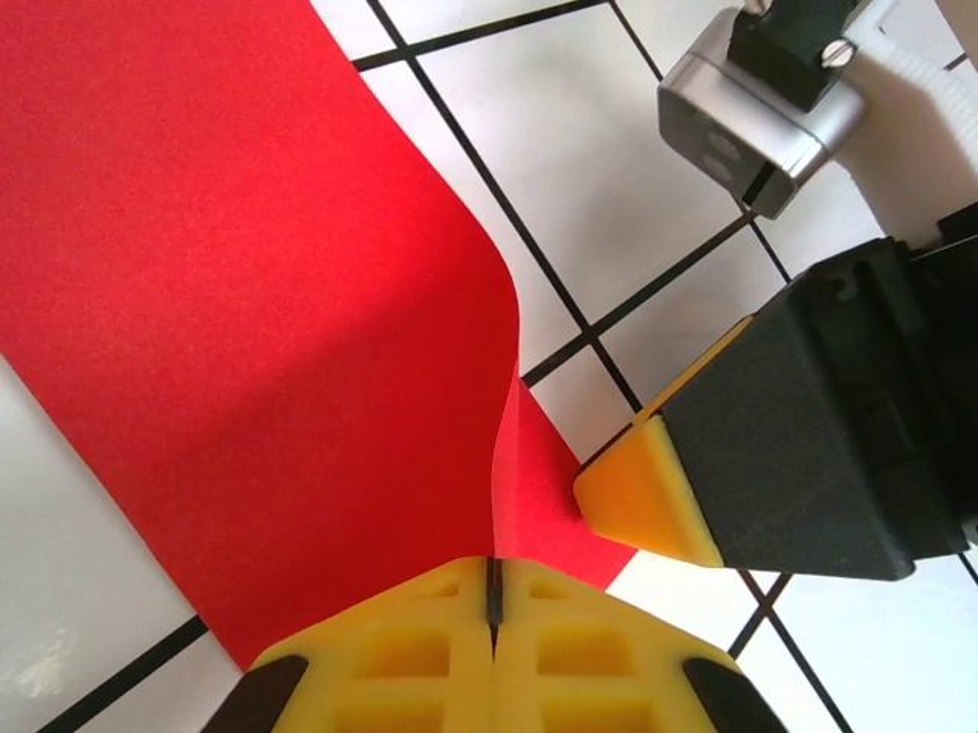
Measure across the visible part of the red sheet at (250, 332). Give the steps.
True size ≈ 11.1 cm
Edge pixels: (84, 459), (447, 184)
Size in pixels = √((447 - 84)² + (459 - 184)²) = 455 px
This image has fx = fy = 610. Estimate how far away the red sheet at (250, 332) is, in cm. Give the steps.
Depth = focal length · true size / size in pixels = 610 · 11.1 / 455 = 14.9 cm
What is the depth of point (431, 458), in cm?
14.8
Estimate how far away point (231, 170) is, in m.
0.14
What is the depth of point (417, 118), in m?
0.17
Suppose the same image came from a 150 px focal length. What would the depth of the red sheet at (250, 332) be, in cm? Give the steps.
Depth = focal length · true size / size in pixels = 150 · 11.1 / 455 = 3.7 cm
